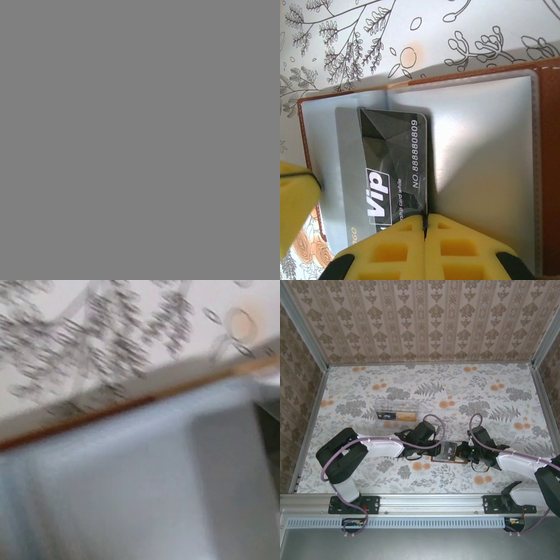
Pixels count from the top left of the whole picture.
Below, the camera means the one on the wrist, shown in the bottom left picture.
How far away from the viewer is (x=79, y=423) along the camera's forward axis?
0.106 meters

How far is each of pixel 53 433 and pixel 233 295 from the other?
64mm

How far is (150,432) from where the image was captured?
9.7cm

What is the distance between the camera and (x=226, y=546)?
3.99 inches

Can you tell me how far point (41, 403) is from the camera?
10.4cm

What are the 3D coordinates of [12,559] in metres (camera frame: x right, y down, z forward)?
(-0.025, 0.027, 0.089)

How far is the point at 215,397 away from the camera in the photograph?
0.349 ft

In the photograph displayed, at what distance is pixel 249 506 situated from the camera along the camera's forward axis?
105 millimetres

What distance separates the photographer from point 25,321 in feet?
0.344

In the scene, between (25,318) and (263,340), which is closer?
(25,318)

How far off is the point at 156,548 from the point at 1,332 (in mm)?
56

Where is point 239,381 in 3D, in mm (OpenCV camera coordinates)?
(24, -9, 112)

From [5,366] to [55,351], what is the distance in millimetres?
12

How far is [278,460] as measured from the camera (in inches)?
4.33

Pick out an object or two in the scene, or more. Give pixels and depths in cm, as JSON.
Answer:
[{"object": "grey sleeve", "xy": [123, 514], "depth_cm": 9.3}]

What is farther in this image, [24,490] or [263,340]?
[263,340]

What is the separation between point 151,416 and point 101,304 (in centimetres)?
3.2

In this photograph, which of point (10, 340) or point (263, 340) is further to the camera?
point (263, 340)
